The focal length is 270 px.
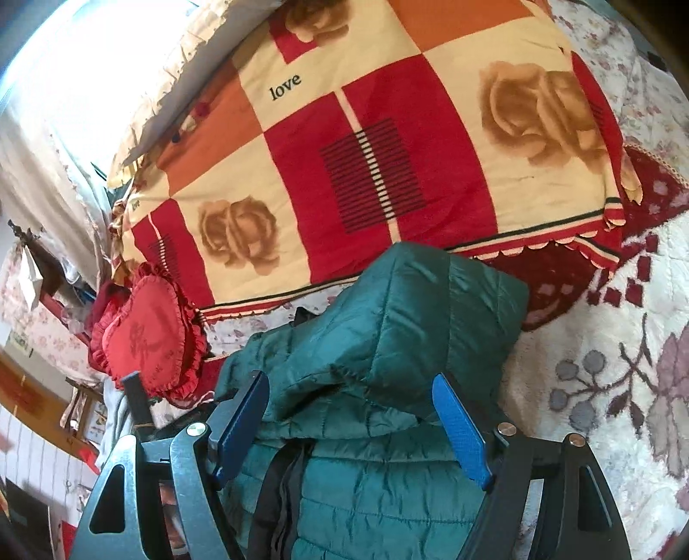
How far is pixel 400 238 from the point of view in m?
0.34

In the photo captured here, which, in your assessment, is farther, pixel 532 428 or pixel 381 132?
pixel 381 132

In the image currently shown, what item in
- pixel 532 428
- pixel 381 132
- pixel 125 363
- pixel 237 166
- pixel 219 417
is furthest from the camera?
pixel 125 363

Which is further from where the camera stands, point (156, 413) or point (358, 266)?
point (156, 413)

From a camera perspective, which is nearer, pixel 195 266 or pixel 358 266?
pixel 358 266

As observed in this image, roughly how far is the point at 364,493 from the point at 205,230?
0.52m

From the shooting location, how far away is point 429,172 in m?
0.29

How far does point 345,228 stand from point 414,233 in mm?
97

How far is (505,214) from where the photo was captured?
26.8 centimetres

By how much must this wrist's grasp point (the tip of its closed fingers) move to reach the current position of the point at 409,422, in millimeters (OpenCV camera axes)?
(53, 64, 80)

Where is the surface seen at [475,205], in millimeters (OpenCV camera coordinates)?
(158, -123, 283)

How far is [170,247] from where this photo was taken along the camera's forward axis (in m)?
0.52

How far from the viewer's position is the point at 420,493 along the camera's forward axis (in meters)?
0.17

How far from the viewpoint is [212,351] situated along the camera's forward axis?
0.64 metres

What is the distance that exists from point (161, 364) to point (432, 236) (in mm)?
702

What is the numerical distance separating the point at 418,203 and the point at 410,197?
14 millimetres

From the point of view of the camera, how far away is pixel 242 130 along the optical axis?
338 millimetres

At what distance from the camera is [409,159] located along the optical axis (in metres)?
0.30

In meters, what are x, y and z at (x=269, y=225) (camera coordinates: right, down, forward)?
(-0.128, -0.133, 0.413)

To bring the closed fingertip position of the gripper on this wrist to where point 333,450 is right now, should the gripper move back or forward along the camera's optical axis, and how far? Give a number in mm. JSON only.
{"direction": "forward", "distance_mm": 110}

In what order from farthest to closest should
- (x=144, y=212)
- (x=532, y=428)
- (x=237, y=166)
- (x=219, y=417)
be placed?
(x=144, y=212) > (x=237, y=166) > (x=532, y=428) > (x=219, y=417)

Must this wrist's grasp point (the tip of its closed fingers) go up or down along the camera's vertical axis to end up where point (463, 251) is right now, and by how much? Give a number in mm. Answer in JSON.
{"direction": "up", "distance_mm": 106}

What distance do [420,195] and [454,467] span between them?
11.85 inches

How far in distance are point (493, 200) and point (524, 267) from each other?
0.09m

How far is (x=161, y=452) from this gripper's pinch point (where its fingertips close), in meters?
0.09

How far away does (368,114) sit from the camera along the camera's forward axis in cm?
28.6

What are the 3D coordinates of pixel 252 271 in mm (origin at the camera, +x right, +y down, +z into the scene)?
(-175, -63, 465)
